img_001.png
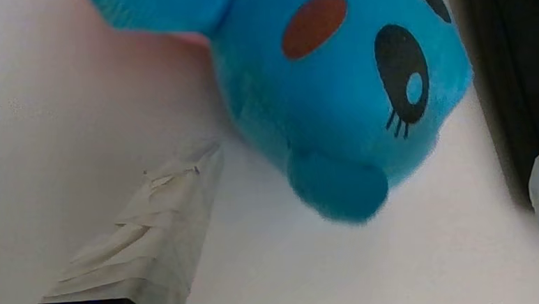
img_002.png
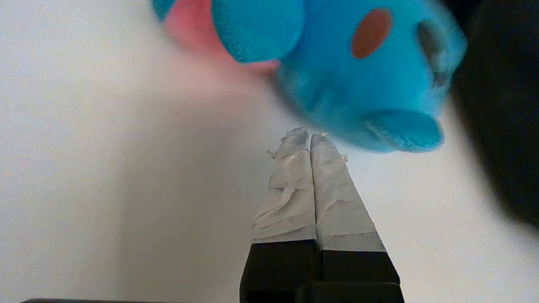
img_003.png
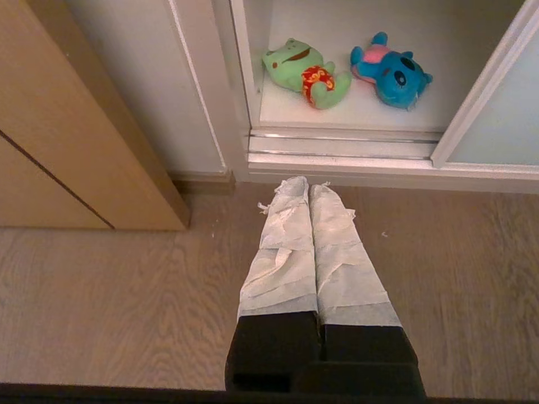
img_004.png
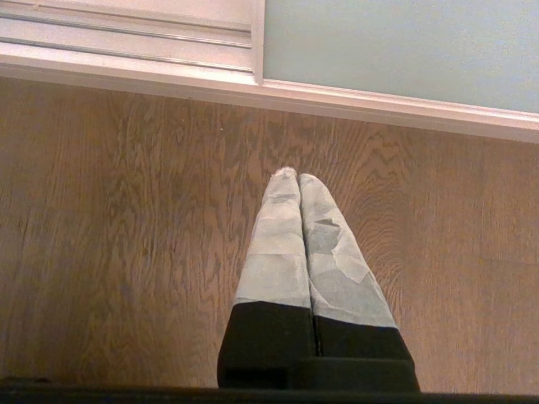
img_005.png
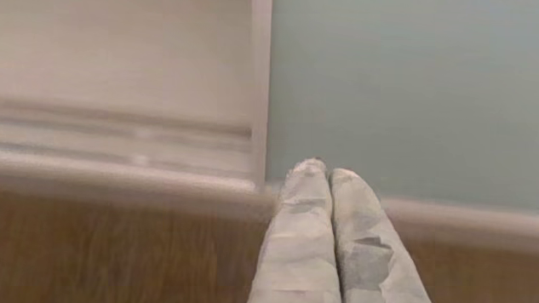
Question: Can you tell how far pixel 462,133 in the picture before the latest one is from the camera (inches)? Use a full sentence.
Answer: Along the camera's viewing axis, pixel 462,133 in the picture before the latest one is 26.2 in out.

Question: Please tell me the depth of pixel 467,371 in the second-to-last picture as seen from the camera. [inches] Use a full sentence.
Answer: The distance between the lens and pixel 467,371 in the second-to-last picture is 24.8 in.

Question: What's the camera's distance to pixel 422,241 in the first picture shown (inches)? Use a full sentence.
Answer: Relative to the camera, pixel 422,241 in the first picture shown sits at a depth of 9.0 in.

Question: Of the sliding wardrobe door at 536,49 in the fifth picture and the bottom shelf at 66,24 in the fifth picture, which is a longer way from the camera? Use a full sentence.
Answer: Of the sliding wardrobe door at 536,49 in the fifth picture and the bottom shelf at 66,24 in the fifth picture, the one sitting further away is the bottom shelf.

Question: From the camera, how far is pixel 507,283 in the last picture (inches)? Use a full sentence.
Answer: From the lens, pixel 507,283 in the last picture is about 29.3 in away.

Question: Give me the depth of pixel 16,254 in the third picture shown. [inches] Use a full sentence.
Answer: The distance from the camera to pixel 16,254 in the third picture shown is 30.7 in.

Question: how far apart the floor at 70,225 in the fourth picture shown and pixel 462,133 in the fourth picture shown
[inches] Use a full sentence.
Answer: The distance of the floor at 70,225 in the fourth picture shown from pixel 462,133 in the fourth picture shown is about 28.2 in.

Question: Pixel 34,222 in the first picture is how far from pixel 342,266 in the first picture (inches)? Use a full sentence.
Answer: The real-world distance between pixel 342,266 in the first picture and pixel 34,222 in the first picture is approximately 4.9 in.

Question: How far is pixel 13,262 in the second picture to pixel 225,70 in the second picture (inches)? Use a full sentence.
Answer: Taking depth into account, pixel 13,262 in the second picture and pixel 225,70 in the second picture are 5.7 in apart.

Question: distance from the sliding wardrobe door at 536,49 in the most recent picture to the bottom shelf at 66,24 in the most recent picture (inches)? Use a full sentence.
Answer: The real-world distance between the sliding wardrobe door at 536,49 in the most recent picture and the bottom shelf at 66,24 in the most recent picture is approximately 25.9 in.

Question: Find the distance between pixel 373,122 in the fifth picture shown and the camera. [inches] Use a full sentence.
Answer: The camera's distance to pixel 373,122 in the fifth picture shown comes out to 22.7 in.

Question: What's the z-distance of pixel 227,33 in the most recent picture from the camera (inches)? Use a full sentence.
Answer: Along the camera's viewing axis, pixel 227,33 in the most recent picture is 33.7 in out.

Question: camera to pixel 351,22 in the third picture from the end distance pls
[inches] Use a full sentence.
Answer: Pixel 351,22 in the third picture from the end sits 35.8 in from the camera.

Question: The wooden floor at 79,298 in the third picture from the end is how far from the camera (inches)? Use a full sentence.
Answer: From where the picture was taken, the wooden floor at 79,298 in the third picture from the end is about 28.7 in away.

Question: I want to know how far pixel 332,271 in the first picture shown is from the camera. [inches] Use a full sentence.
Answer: The distance between the lens and pixel 332,271 in the first picture shown is 7.8 in.

